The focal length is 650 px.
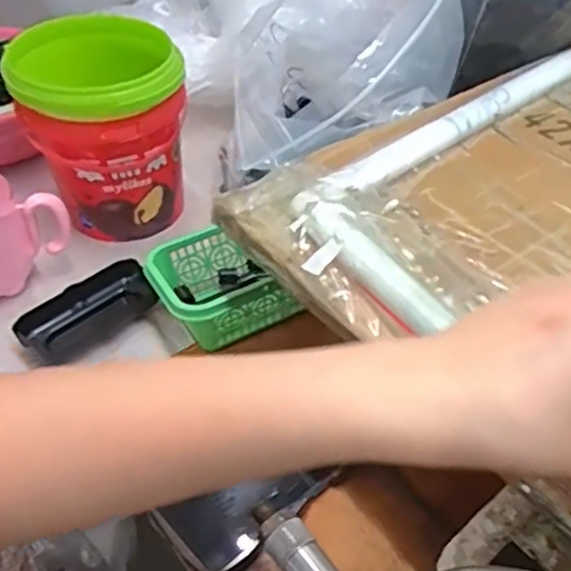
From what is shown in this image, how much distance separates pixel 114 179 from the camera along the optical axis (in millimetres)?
562

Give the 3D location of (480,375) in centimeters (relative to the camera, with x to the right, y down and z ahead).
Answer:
(6.6, 3.0, 21.3)

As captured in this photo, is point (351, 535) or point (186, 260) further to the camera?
point (186, 260)

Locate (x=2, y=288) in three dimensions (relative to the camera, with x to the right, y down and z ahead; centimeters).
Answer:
(-23.1, 0.3, 55.9)

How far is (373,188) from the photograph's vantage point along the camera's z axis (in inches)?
16.76

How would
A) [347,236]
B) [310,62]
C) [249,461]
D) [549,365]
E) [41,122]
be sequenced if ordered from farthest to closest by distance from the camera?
[310,62], [41,122], [347,236], [249,461], [549,365]

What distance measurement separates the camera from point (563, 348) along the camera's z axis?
0.205m

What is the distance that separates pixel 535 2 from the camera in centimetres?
53.9

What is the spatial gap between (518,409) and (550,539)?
18.2 centimetres

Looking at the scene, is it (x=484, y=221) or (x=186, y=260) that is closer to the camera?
(x=484, y=221)

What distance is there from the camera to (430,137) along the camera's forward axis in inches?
18.24

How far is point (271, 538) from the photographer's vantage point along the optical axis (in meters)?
0.332

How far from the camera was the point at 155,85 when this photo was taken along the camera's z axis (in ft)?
1.728

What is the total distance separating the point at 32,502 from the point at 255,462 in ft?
0.265

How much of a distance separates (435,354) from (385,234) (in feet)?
0.573

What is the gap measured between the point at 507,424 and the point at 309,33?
54.4 cm

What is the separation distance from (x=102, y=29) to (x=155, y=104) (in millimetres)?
100

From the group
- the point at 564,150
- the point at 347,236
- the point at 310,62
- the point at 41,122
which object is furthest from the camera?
the point at 310,62

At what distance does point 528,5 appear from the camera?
1.773 ft

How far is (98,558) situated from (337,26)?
629 mm

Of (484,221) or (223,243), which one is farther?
(223,243)

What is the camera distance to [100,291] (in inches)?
21.71

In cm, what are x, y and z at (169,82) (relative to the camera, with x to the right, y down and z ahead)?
(-9.0, -16.0, 53.5)
